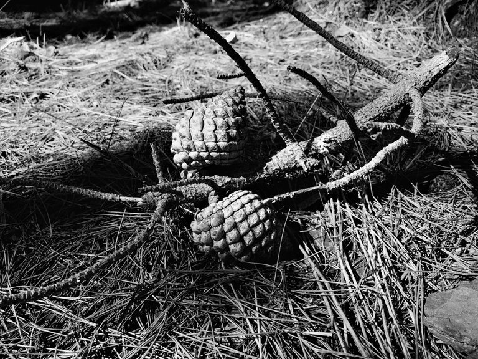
A grasp on the small pine cone at x=236, y=227 requires a jaw opening of about 8.2 centimetres.
In the real scene, the small pine cone at x=236, y=227 and the thin branch at x=347, y=177 are separated by 13.8 centimetres, point to point.
The camera depth at the small pine cone at x=236, y=227 is 46.6 centimetres.
